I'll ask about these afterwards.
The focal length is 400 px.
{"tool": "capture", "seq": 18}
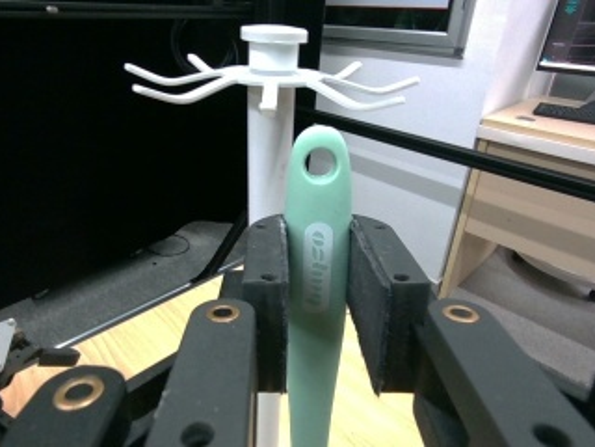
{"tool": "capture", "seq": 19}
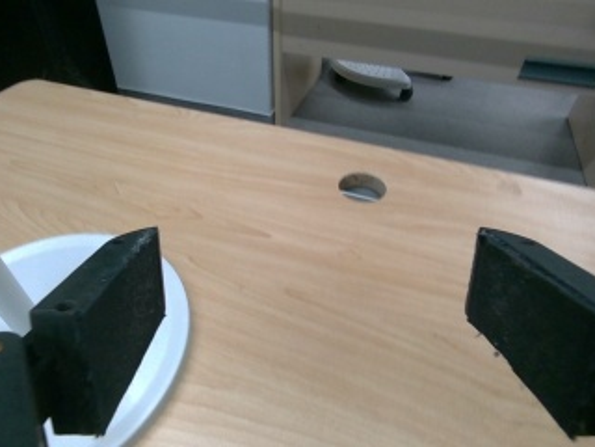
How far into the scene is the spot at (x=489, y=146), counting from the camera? 165.9 cm.
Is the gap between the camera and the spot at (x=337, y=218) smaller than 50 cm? Yes.
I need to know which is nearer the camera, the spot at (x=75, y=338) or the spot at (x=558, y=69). The spot at (x=75, y=338).
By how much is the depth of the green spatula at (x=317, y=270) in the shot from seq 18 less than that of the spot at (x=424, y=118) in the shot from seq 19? 170.8 cm.
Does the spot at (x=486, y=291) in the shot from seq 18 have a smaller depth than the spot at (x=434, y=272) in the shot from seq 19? No.
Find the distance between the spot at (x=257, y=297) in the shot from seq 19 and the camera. 31.6 cm.
